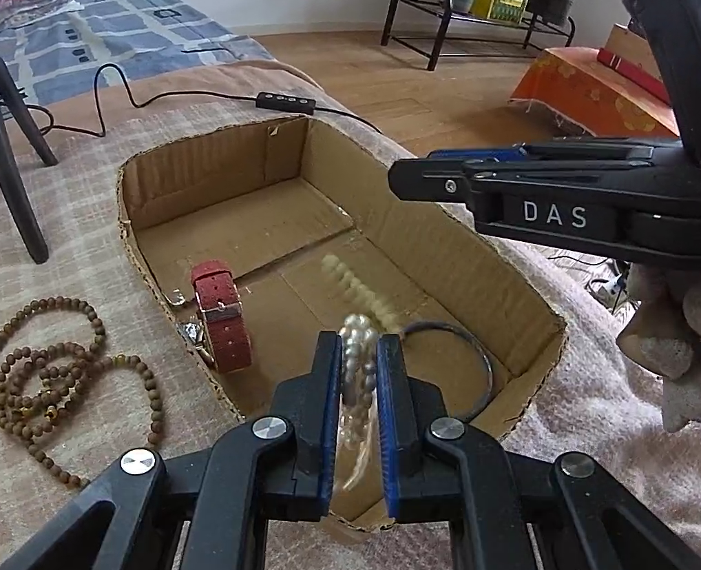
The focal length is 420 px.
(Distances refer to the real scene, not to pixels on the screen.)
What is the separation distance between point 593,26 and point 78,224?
3109 mm

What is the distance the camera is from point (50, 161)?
12.64 inches

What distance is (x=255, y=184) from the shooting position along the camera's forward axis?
332mm

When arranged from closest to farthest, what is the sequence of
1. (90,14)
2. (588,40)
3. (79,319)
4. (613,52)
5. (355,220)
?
(79,319) → (355,220) → (90,14) → (613,52) → (588,40)

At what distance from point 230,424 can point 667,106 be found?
1858 millimetres

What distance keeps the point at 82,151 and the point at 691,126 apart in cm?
45.0

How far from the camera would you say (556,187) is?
0.324ft

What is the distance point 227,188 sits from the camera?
315 mm

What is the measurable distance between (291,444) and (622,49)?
6.321 feet

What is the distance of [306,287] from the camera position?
280 mm

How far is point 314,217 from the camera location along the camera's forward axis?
324 mm

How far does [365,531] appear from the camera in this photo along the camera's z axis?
5.42 inches

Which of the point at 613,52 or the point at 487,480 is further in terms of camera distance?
the point at 613,52

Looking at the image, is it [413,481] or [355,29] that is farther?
[355,29]

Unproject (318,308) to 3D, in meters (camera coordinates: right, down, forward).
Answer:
(-0.020, 0.015, 0.271)

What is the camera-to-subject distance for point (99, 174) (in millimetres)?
324

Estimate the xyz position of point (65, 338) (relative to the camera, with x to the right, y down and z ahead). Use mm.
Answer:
(-176, 38, 220)

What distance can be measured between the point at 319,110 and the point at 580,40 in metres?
2.818

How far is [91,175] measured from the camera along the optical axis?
1.054 ft

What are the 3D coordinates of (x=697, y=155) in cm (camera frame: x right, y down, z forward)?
(9.7, -3.3, 8.4)

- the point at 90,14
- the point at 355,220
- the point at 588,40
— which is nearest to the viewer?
the point at 355,220

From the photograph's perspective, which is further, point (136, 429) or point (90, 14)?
point (90, 14)

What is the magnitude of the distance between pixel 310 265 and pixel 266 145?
0.104 metres
